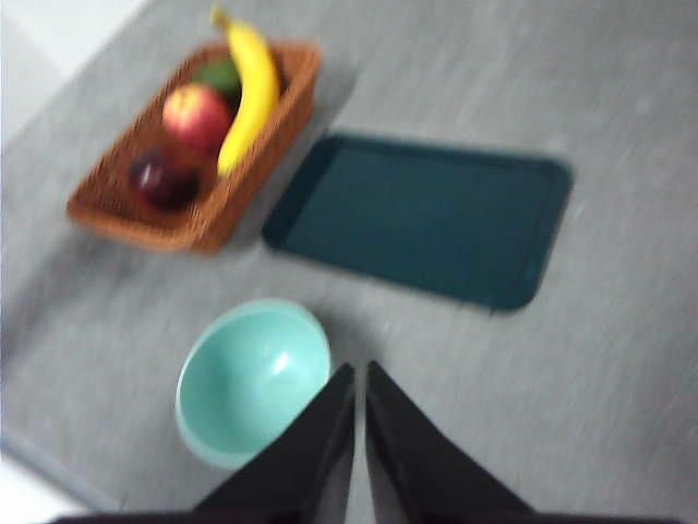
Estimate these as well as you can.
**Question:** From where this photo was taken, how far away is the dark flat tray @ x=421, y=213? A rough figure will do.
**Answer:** In camera coordinates, the dark flat tray has a depth of 45 centimetres.

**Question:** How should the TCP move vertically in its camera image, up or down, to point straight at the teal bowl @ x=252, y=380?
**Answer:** For the fingers to point right at the teal bowl, the wrist-cam view says move down.

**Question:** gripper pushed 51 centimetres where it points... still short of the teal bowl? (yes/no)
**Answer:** No

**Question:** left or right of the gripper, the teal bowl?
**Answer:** Relative to the end effector, the teal bowl falls on the left.

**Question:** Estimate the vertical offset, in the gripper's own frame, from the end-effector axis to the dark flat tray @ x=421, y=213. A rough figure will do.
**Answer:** The gripper's vertical error to the dark flat tray @ x=421, y=213, expressed in its own frame, is 5 centimetres down.

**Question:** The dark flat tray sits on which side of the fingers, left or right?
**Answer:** From the hand's current position, the dark flat tray is to the right.

